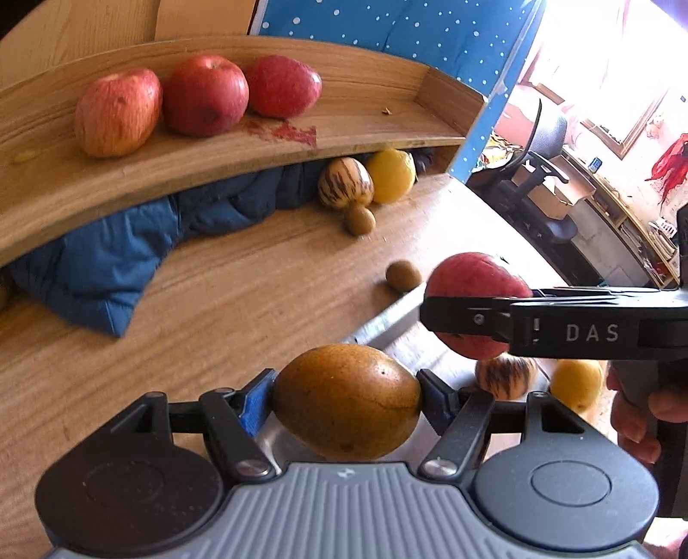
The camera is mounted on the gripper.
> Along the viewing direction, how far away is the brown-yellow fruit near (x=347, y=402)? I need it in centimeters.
10.9 cm
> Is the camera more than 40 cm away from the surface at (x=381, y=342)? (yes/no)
no
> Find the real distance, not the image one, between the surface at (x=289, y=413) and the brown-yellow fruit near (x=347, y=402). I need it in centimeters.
2.5 cm
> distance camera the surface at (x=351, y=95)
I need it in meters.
0.331 m
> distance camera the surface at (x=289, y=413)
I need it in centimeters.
11.7 cm
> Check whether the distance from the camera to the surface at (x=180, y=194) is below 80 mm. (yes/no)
no
